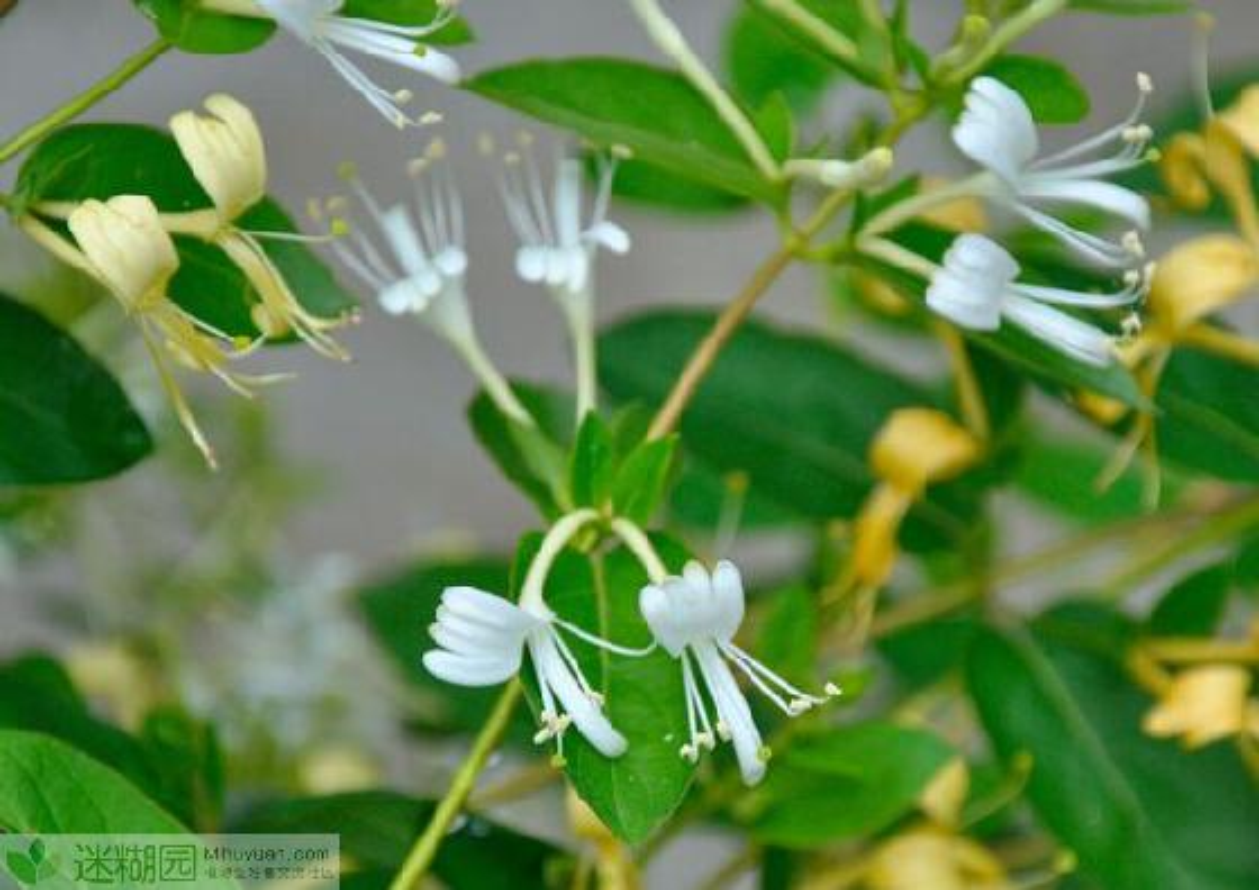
**Looking at this photo, what's the depth of the flower stem at (740, 313)?
(A) 811 millimeters
(B) 464 millimeters
(C) 2484 millimeters
(D) 1420 millimeters**
B

**For this image, determine the depth of the withered yellow flower at (232, 196).
(A) 702 millimeters
(B) 144 millimeters
(C) 244 millimeters
(D) 414 millimeters**
D

**What distance is there between the withered yellow flower at (232, 196) and the yellow honeysuckle flower at (142, 293)?
(A) 19 millimeters
(B) 39 millimeters
(C) 79 millimeters
(D) 158 millimeters**
A

**What's the distance to the cluster of white flowers at (671, 623) from the camera position?
(A) 404 millimeters
(B) 643 millimeters**
A

**Could you estimate how far the yellow honeysuckle flower at (142, 293) is from the camera?
(A) 231 millimeters
(B) 405 millimeters**
B

**Tell me the distance from the camera to point (623, 598).
(A) 649 millimeters
(B) 981 millimeters
(C) 430 millimeters**
C

